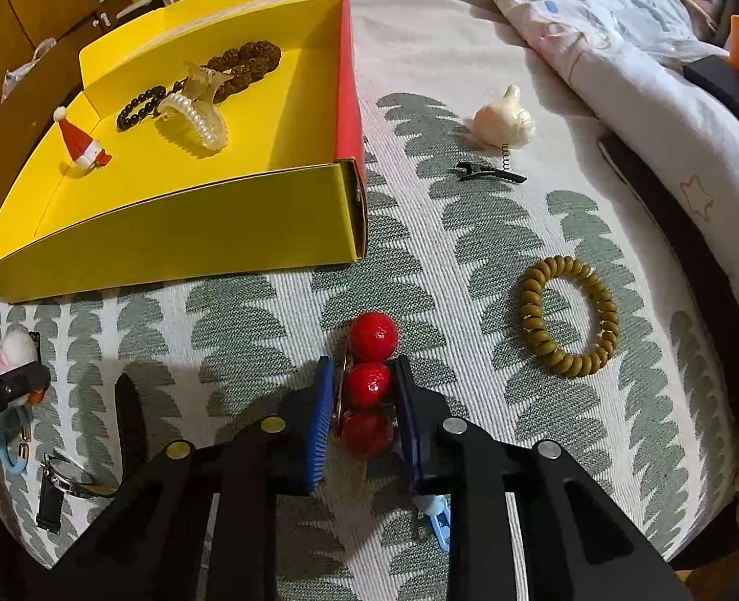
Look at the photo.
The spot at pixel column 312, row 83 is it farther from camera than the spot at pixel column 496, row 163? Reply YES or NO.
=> YES
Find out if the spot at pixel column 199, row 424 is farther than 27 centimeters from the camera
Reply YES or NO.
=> NO
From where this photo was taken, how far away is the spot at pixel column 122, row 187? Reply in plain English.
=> The estimated depth of the spot at pixel column 122, row 187 from the camera is 17.0 centimeters.
